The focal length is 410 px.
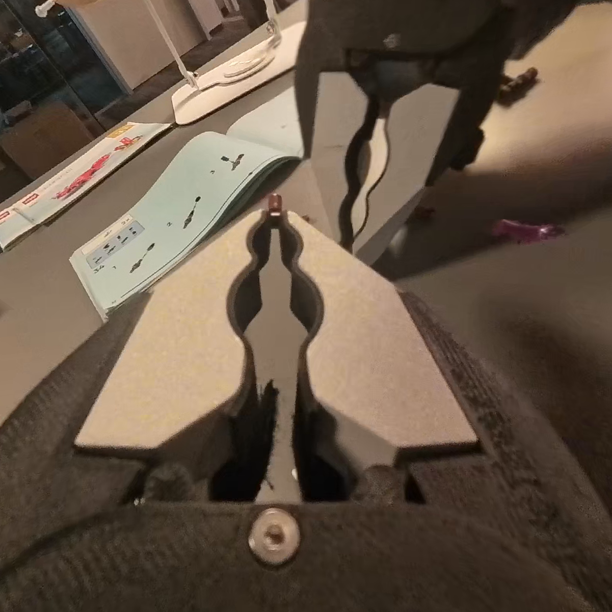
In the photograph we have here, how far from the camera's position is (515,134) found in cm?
24.8

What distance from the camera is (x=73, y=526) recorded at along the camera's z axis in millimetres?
57

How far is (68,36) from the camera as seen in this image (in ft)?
10.90

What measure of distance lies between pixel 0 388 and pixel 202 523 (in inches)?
11.69

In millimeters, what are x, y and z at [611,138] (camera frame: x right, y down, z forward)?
(161, -92, 220)

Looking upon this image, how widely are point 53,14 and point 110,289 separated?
442.6 cm

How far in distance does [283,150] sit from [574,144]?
0.20m

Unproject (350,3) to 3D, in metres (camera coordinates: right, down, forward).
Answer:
(0.019, -0.130, 0.162)

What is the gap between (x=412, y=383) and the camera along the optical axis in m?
0.08

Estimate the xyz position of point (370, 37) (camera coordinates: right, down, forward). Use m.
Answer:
(0.027, -0.116, 0.164)

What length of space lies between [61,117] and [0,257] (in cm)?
255.4

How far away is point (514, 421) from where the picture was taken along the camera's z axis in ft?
0.24

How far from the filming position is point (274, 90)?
17.10 inches

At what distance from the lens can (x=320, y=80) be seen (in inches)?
7.10

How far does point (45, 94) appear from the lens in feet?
11.55

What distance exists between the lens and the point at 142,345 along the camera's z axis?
0.266 ft
